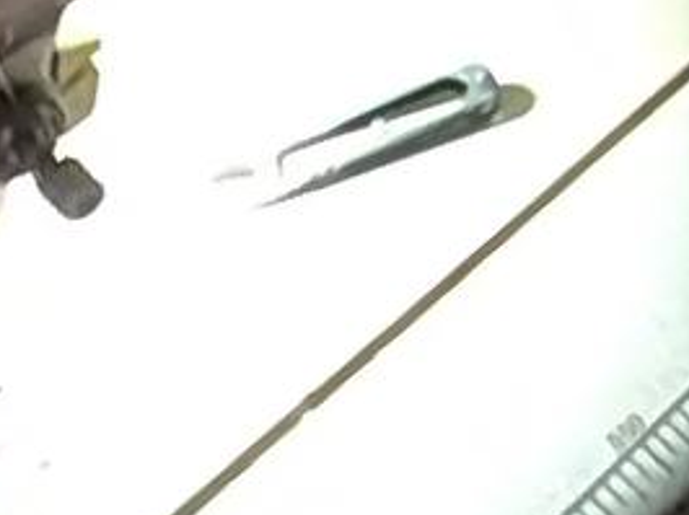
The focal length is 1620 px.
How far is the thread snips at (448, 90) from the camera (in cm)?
51.8
